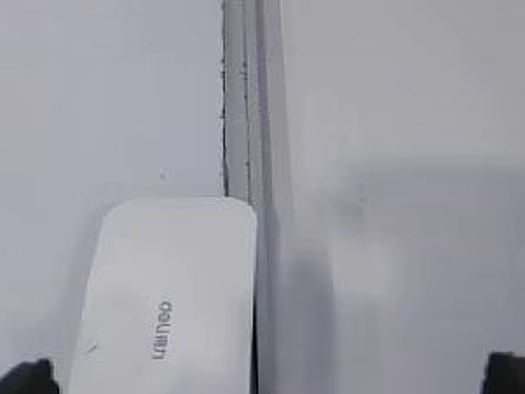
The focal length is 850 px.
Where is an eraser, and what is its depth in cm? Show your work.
Pixel: (161, 393)
Opposite edges: (71, 364), (251, 372)
Apparent size = sqrt((251 - 71)**2 + (372 - 364)**2) = 180 px
Actual size ~ 6.0 cm
Distance = focal length * actual size / apparent size = 850 * 6.0 / 180 = 28.3 cm
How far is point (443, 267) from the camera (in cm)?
35.6
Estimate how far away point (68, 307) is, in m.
0.344
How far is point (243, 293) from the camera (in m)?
0.299
